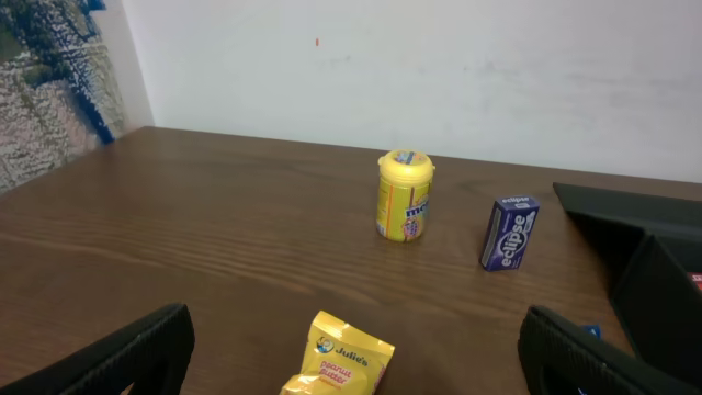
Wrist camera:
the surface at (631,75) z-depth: 0.49 m
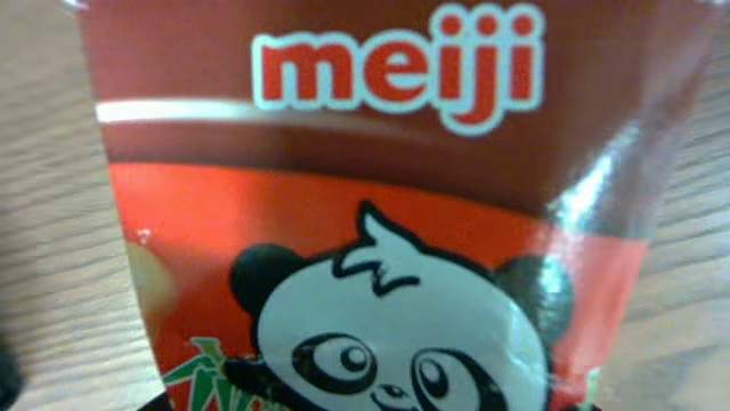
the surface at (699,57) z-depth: 0.10 m
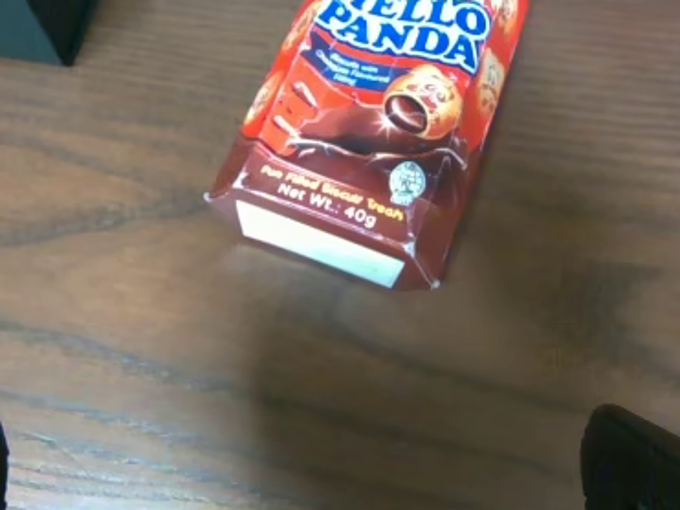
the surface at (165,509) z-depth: 0.18 m
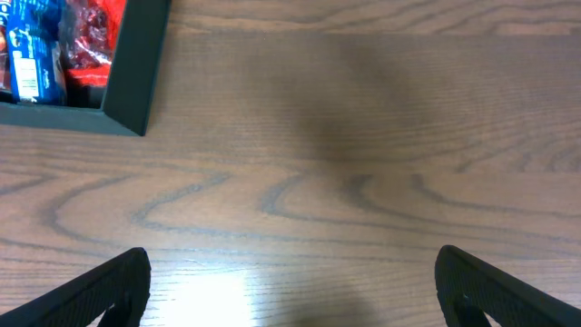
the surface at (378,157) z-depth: 0.34 m
